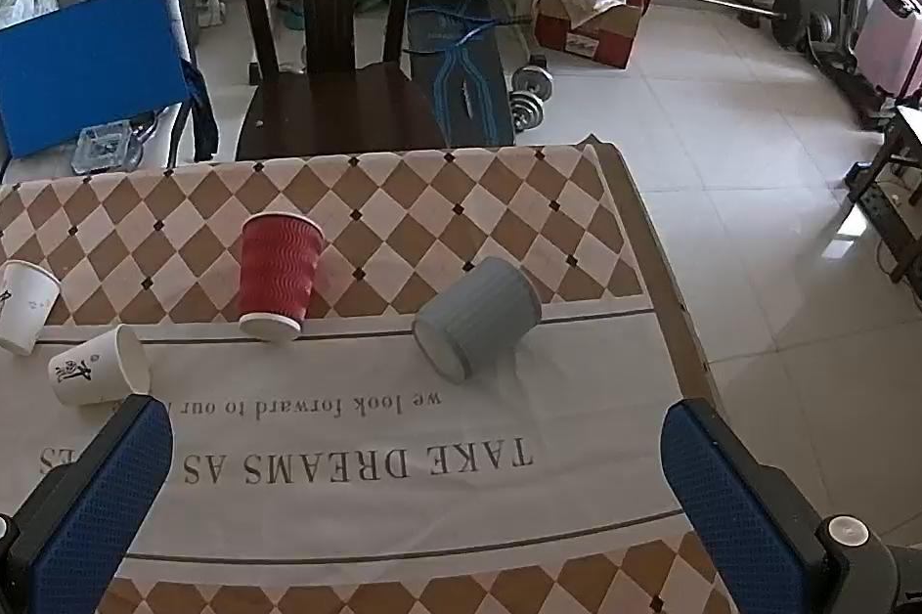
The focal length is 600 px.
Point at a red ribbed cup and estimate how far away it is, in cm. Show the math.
Position in the image: (279, 273)
Opposite edges: (277, 340), (284, 212)
Span in pixels = √((284 − 277)² + (340 − 212)²) = 128 px
Actual span ≈ 12.9 cm
Depth = focal length × actual span ÷ span in pixels = 600 × 12.9 ÷ 128 = 60.5 cm
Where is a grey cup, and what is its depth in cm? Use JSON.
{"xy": [476, 317], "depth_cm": 54.0}
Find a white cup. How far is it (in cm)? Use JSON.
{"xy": [100, 366], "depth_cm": 50.0}
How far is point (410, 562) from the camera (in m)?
0.47
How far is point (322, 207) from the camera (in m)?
0.71
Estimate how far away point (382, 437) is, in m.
0.54
